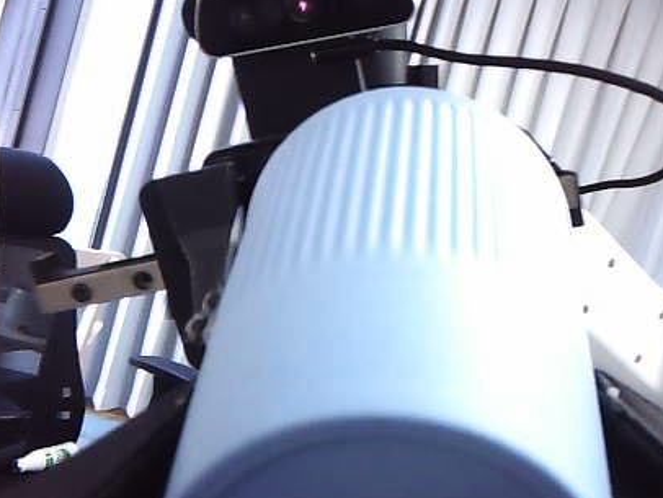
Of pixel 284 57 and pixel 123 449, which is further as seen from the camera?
pixel 284 57

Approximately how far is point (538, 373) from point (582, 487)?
0.047ft

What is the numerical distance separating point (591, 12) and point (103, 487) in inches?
158.13

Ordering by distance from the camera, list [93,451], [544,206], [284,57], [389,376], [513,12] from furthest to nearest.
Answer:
1. [513,12]
2. [284,57]
3. [544,206]
4. [93,451]
5. [389,376]

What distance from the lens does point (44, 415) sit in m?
1.94

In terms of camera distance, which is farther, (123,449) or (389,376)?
(123,449)

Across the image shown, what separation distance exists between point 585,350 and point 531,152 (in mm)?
47

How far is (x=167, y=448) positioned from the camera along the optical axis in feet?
0.38

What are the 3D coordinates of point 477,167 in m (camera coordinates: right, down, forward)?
(0.024, -0.013, 0.120)

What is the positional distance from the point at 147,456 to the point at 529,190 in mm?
74

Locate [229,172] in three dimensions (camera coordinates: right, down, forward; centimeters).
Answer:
(-3.1, -2.4, 23.4)

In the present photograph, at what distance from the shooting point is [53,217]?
214.0 cm

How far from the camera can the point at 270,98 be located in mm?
262

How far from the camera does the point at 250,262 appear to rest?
114mm

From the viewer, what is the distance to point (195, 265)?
0.22m

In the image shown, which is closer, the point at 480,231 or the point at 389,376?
the point at 389,376

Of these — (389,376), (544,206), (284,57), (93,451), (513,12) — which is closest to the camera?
(389,376)

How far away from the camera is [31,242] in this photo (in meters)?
2.11

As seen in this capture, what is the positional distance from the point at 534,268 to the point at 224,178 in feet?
0.47

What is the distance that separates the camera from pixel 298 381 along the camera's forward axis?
0.277 feet

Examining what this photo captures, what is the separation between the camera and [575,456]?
83mm

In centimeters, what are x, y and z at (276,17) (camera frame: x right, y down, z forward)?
(-1.8, -7.6, 24.4)
